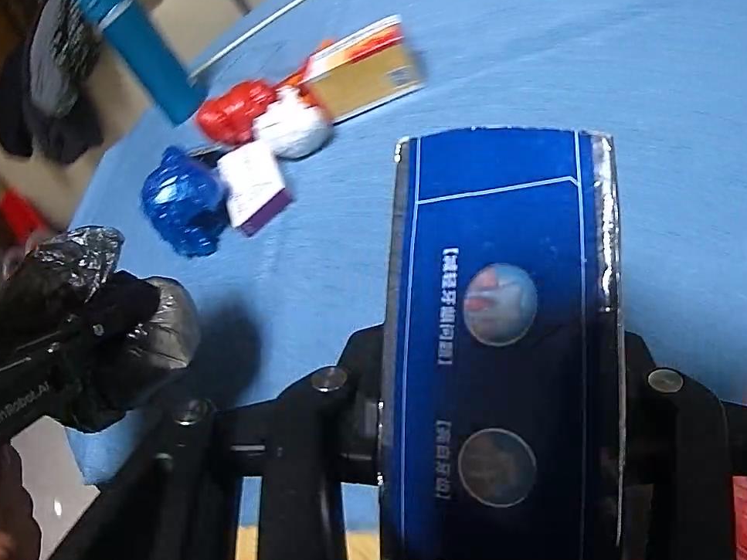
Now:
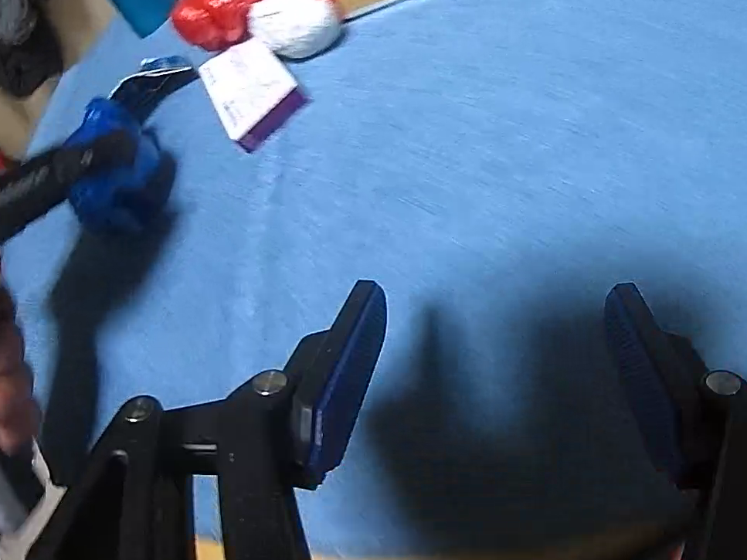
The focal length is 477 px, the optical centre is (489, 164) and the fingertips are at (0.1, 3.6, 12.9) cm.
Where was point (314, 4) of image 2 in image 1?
[305, 112]
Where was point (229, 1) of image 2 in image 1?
[241, 108]
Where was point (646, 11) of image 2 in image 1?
[574, 108]
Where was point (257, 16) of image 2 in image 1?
[259, 128]
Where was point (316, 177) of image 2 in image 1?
[306, 253]
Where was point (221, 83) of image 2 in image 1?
[232, 178]
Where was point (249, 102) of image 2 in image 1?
[249, 197]
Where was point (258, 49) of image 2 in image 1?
[262, 150]
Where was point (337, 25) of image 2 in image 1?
[327, 128]
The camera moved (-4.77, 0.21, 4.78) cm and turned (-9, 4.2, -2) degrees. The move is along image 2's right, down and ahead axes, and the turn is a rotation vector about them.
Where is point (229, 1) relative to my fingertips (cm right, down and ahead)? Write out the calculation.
Same point in image 1: (241, 108)
Lens distortion: too large to triangulate
Depth ≈ 25.4 cm
Right of the camera ≈ -16.3 cm
Down from the camera ≈ -10.2 cm
Offset = (right, down, depth) − fingertips = (-16.3, -10.2, 25.4) − (0.1, 3.6, 12.9) = (-16.4, -13.8, 12.5) cm
Would the fingertips close on that exact spot? no
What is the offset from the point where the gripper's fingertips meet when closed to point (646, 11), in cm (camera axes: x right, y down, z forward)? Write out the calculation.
Same point in image 1: (574, 108)
Lens distortion: too large to triangulate
Depth ≈ 22.4 cm
Right of the camera ≈ 8.0 cm
Down from the camera ≈ -7.7 cm
Offset = (right, down, depth) − fingertips = (8.0, -7.7, 22.4) − (0.1, 3.6, 12.9) = (7.9, -11.3, 9.5) cm
Would the fingertips close on that exact spot? no
